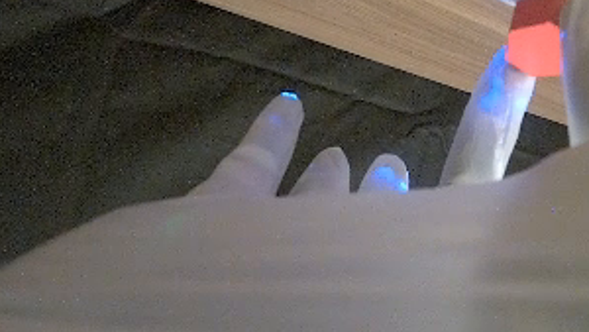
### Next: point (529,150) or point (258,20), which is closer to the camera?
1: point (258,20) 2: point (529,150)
1

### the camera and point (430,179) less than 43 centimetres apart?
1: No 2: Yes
1

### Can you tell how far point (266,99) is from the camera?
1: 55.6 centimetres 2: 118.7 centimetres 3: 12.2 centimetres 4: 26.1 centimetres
1

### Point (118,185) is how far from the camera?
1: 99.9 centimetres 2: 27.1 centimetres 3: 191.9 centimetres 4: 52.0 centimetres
4

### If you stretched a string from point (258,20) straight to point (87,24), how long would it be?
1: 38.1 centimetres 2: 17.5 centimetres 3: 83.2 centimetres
2

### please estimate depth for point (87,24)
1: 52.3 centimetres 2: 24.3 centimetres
1

